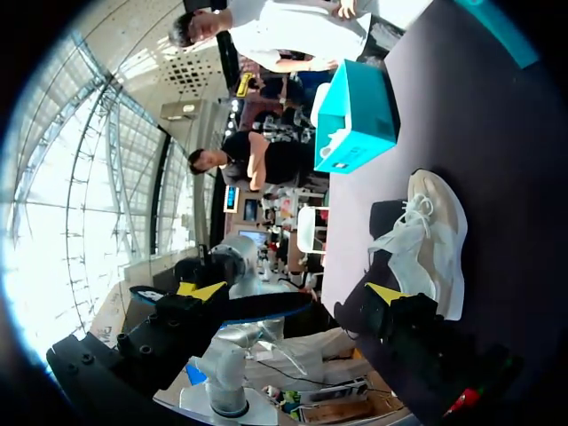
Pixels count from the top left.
farther from camera (the shoe seen at (435,239) vs pixel (141,233))	pixel (141,233)
pixel (267,258) camera range	3.07 m
pixel (302,256) distance from the shoe seen at (435,239)	2.57 m
lens-to-pixel (189,116) distance	4.96 m
range to pixel (145,220)	4.38 m
